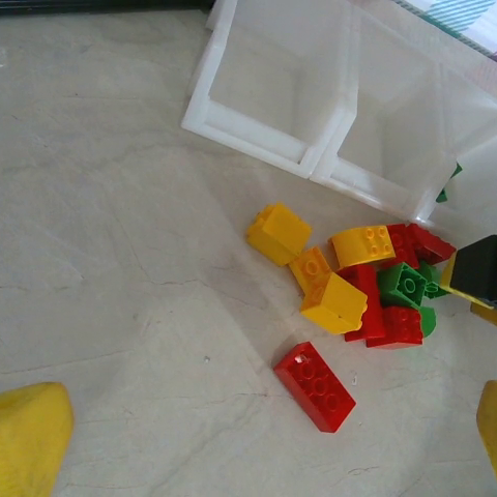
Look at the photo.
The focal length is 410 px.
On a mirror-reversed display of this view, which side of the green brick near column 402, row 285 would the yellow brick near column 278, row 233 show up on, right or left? right
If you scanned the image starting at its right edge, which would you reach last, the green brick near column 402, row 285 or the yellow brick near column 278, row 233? the yellow brick
